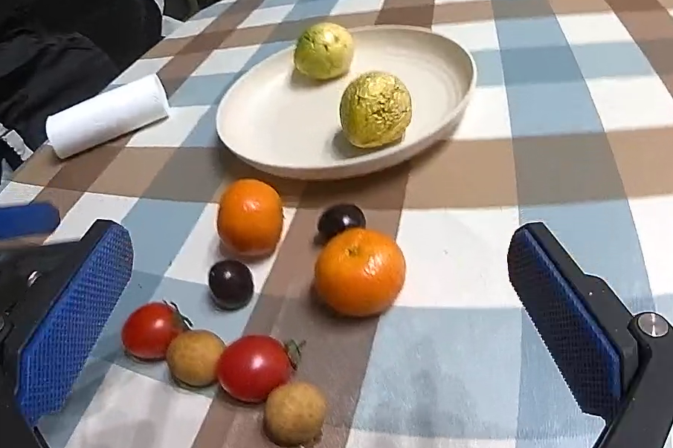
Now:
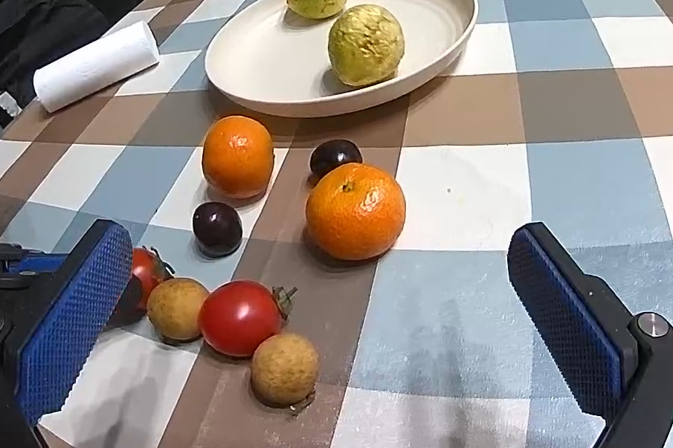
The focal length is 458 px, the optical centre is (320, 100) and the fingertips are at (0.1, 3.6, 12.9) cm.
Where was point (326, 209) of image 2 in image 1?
[333, 271]
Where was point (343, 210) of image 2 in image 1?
[348, 272]
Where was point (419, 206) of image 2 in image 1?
[418, 267]
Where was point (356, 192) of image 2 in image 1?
[361, 256]
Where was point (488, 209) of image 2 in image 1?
[482, 269]
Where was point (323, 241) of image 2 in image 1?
[330, 299]
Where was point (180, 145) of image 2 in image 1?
[192, 201]
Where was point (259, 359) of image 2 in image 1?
[272, 404]
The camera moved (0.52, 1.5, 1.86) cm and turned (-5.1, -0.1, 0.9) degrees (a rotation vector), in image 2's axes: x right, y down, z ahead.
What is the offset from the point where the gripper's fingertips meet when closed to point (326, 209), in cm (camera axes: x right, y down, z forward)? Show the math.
In image 1: (333, 271)
Lens distortion: too large to triangulate
Depth: about 19.0 cm
Right of the camera = (x - centre x) * depth / focal length = (326 - 320) * 19.0 / 458 = 0.2 cm
Down from the camera = (y - centre y) * depth / focal length = (209 - 100) * 19.0 / 458 = 4.5 cm
Offset = (right, down, depth) - fingertips = (0.2, 4.5, 19.0) - (0.1, 3.6, 12.9) = (0.1, 0.9, 6.1) cm
Is that point where the fingertips would close? no
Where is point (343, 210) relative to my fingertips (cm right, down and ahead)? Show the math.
In image 1: (348, 272)
Lens distortion: too large to triangulate
Depth: about 18.6 cm
Right of the camera = (x - centre x) * depth / focal length = (343 - 320) * 18.6 / 458 = 0.9 cm
Down from the camera = (y - centre y) * depth / focal length = (210 - 100) * 18.6 / 458 = 4.5 cm
Offset = (right, down, depth) - fingertips = (0.9, 4.5, 18.6) - (0.1, 3.6, 12.9) = (0.8, 0.9, 5.7) cm
Is that point where the fingertips would close? no
